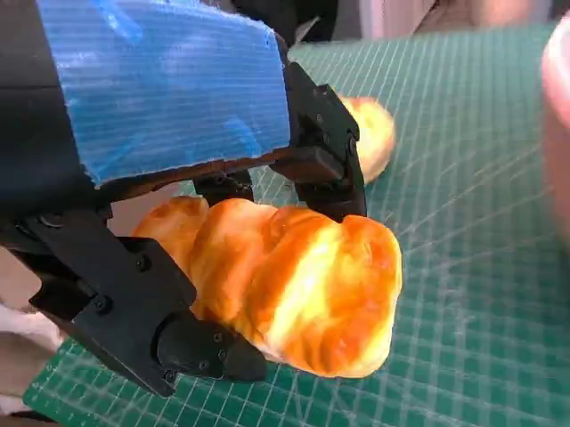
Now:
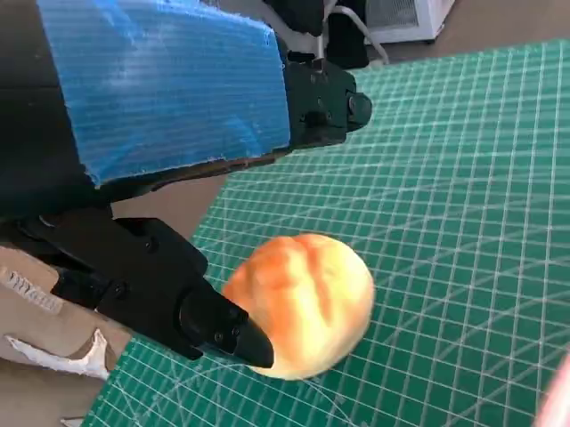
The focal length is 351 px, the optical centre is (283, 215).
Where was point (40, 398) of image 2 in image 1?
out of view
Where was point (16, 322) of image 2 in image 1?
out of view
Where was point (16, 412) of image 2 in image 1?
out of view
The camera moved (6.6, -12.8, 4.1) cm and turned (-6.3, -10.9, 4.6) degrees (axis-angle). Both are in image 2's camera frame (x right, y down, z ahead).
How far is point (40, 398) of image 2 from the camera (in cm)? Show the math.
Match in image 1: out of view, so can't triangulate
Estimated depth ≈ 58.8 cm
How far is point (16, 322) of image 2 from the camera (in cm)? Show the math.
Match in image 1: out of view, so can't triangulate
Estimated depth ≈ 49.7 cm
